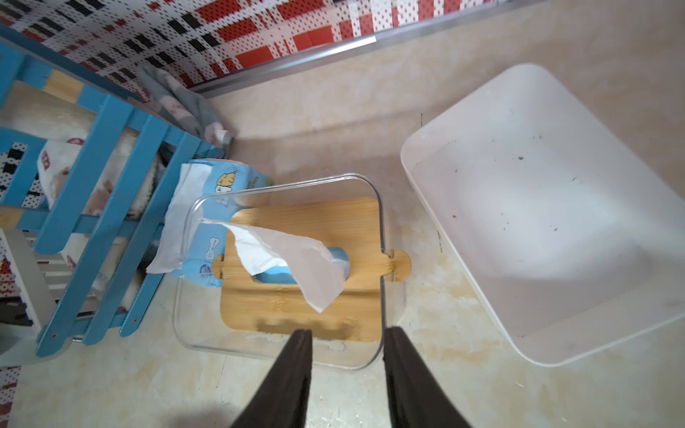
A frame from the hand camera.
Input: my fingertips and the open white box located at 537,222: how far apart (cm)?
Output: 21.2 cm
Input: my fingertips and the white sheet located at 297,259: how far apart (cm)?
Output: 7.7 cm
